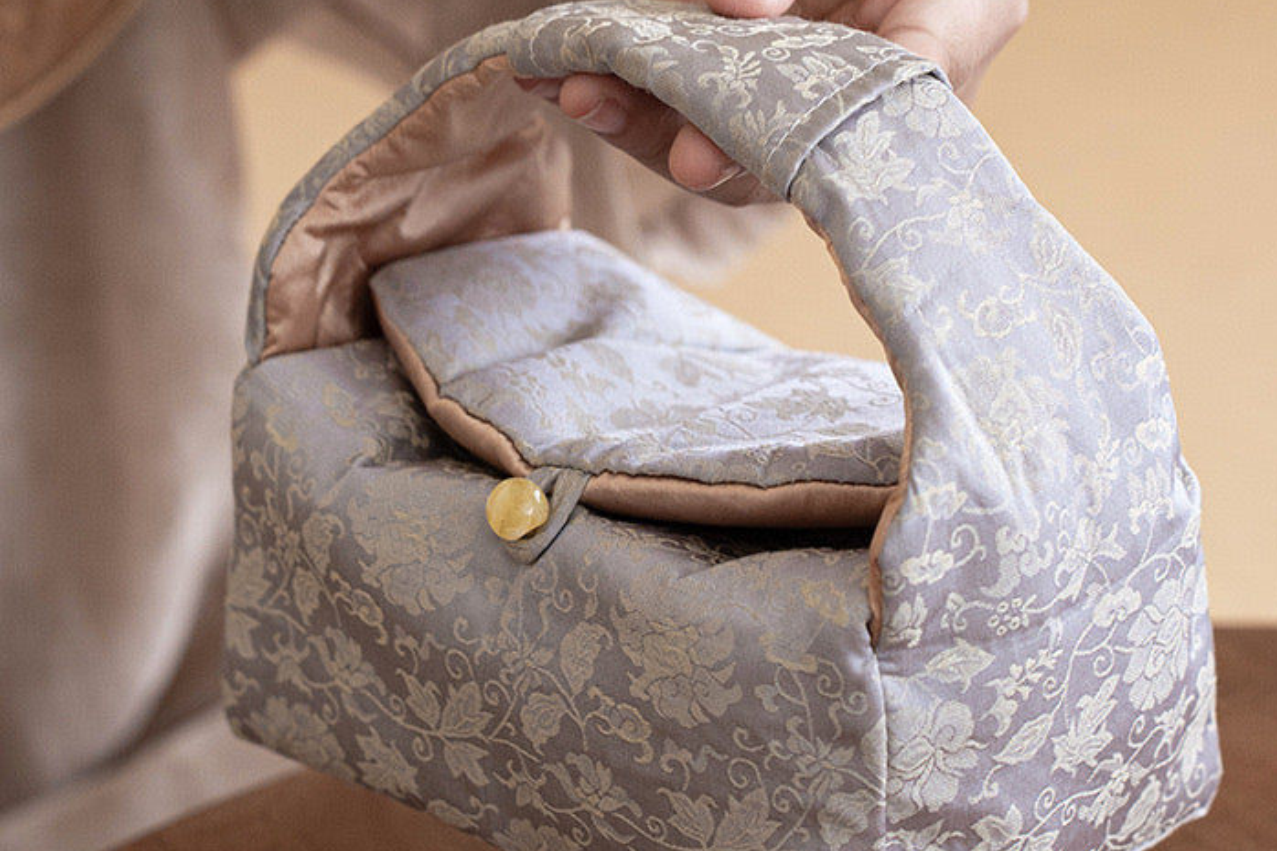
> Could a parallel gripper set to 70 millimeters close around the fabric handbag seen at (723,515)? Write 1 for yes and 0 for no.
0
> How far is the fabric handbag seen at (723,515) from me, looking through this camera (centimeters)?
~54.9 centimeters
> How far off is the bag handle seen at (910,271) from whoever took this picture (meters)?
~0.523 meters
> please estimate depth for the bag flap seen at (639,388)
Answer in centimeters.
~59.6 centimeters
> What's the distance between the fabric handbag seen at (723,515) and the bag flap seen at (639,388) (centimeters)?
~5.7 centimeters
